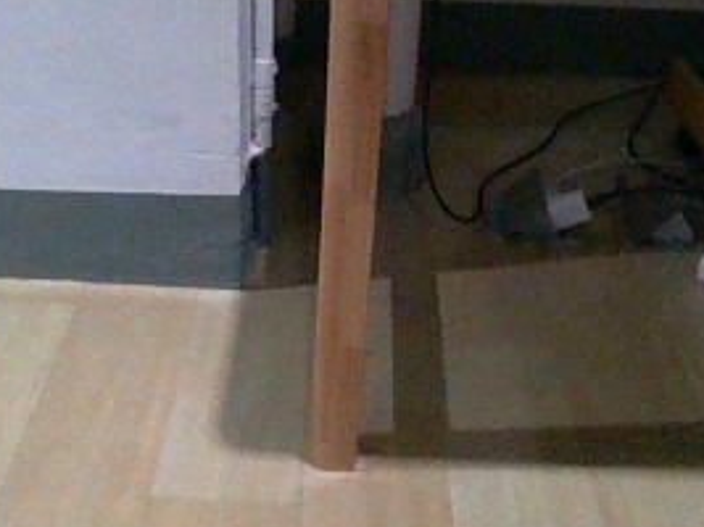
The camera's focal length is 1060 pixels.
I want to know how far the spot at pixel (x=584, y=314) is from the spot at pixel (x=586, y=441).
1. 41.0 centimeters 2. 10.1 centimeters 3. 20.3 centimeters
3
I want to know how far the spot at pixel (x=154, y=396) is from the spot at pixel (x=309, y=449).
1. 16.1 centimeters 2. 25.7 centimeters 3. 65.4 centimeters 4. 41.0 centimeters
1
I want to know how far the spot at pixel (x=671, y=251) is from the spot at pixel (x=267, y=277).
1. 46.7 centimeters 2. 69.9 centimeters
1
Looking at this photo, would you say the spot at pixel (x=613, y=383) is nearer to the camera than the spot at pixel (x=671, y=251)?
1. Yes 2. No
1
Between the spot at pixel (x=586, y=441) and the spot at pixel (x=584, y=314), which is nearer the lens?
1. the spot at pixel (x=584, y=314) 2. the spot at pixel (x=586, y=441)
2
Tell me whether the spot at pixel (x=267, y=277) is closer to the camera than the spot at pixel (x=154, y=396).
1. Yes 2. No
2
